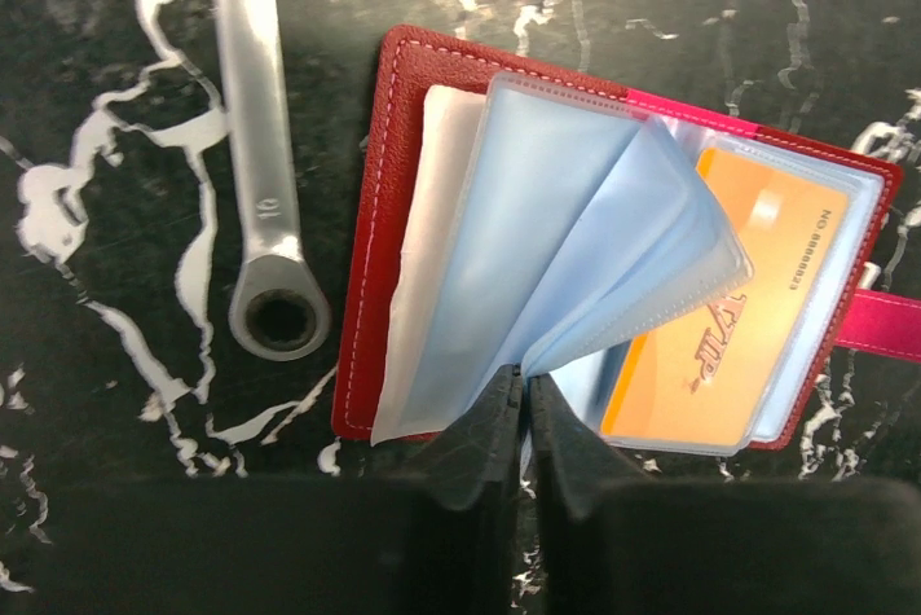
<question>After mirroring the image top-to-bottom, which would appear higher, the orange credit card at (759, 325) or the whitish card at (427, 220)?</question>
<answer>the orange credit card</answer>
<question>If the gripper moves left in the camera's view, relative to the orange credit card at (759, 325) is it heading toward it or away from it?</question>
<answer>away from it</answer>
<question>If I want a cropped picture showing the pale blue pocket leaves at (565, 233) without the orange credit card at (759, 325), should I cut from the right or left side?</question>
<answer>right</answer>
